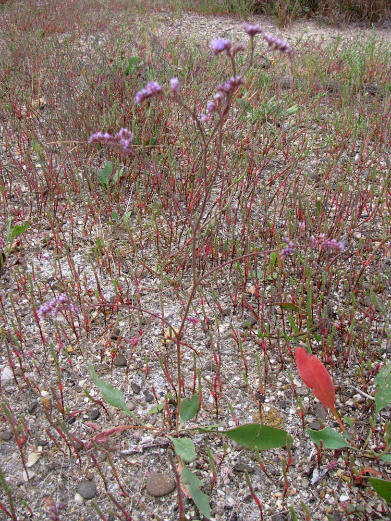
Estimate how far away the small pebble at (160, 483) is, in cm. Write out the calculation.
Endpoints: (145, 485), (176, 485)
Actual size ≈ 2.5 cm
Size in the image = 176 - 145 = 31 px
Focal length ≈ 550 px
Depth = focal length * actual size / size in the image = 550 * 2.5 / 31 = 44.4 cm
